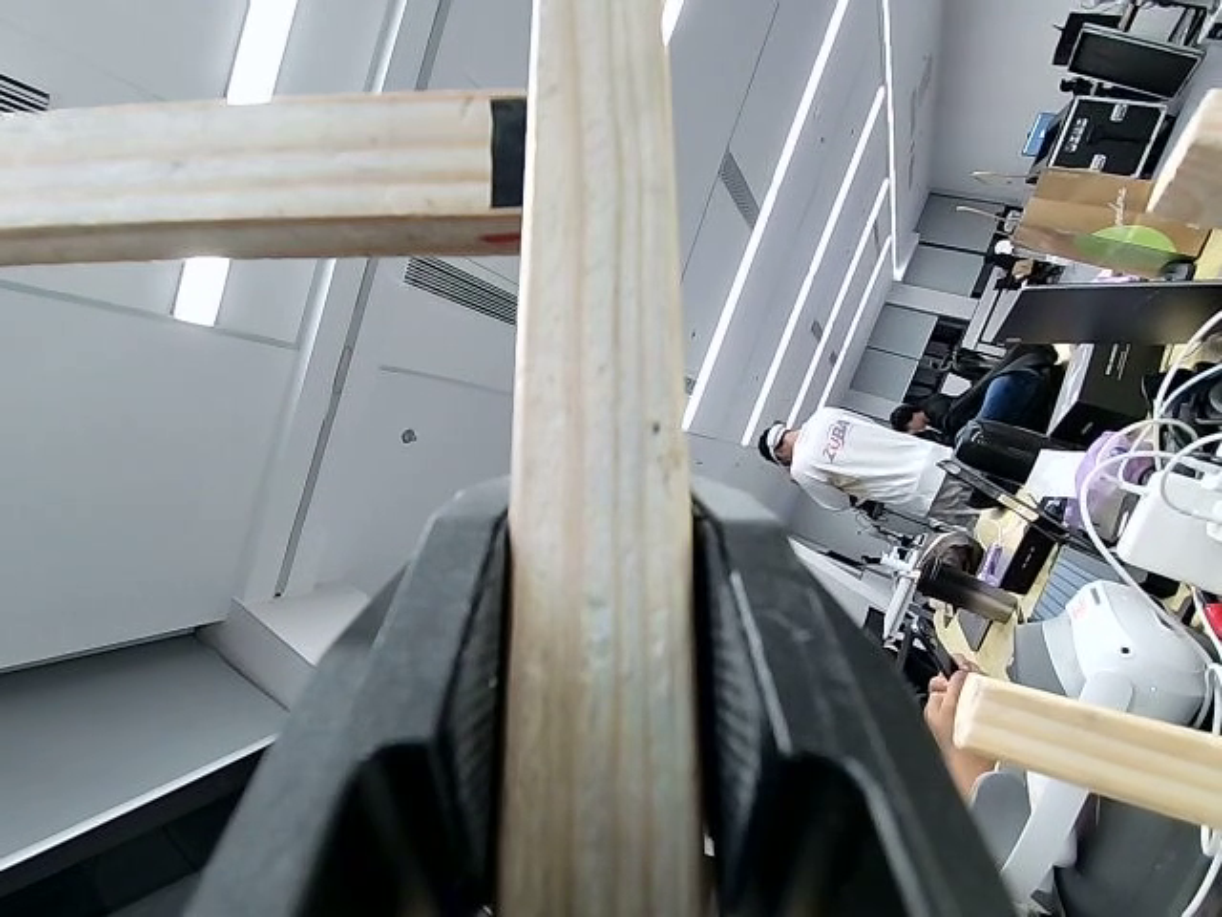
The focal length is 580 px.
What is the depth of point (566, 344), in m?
0.075
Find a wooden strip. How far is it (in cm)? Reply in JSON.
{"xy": [340, 176], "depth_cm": 9.1}
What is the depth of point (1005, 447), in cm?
96.8
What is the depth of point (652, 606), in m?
0.066
